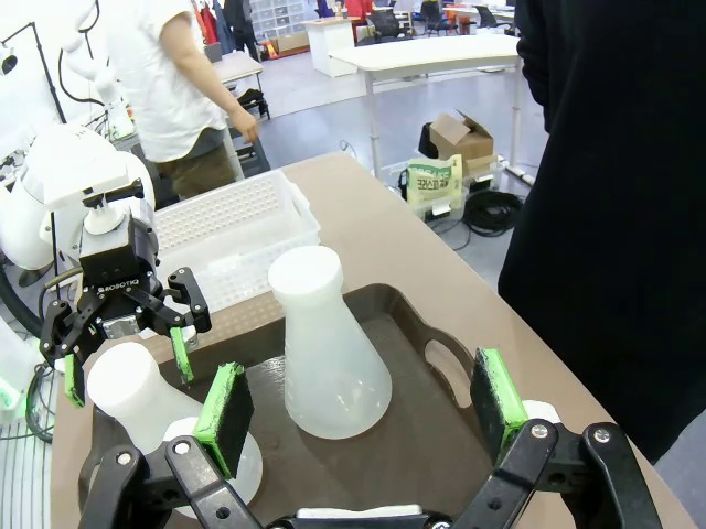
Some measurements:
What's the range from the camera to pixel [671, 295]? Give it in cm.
27.1cm

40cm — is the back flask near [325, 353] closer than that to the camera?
yep

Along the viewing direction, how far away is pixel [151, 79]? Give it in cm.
103.1cm

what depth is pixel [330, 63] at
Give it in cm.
469.4cm

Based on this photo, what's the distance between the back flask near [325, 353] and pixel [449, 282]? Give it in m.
0.250m

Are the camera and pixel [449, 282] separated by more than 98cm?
nope

